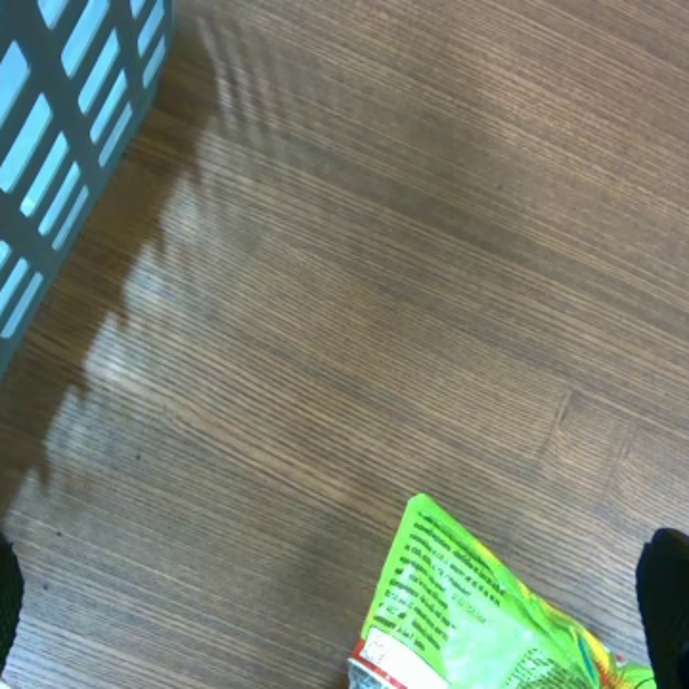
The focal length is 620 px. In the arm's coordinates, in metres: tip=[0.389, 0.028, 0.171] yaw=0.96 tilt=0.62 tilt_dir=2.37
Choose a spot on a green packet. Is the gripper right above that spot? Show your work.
Green packet: pixel (460, 630)
Going straight down, the gripper lands at: (281, 487)
Gap right in the image ≈ 0.071 m
Gap up in the image ≈ -0.055 m
Image right, in the arm's axes = (cos(yaw), sin(yaw)) = (cos(0.96), sin(0.96)) = (0.574, 0.819)
Image up, in the arm's axes = (-sin(yaw), cos(yaw)) = (-0.819, 0.574)
Move = gap right · image right + gap up · image up = 0.071 · (0.574, 0.819) + (-0.055) · (-0.819, 0.574) = (0.086, 0.027) m
New position = tip + move = (0.389, 0.028) + (0.086, 0.027) = (0.475, 0.055) m
Distance to move = √(0.086² + 0.027²) = 0.090 m
Lined up (within 0.02 m)? 0.090 ≥ 0.02, so no
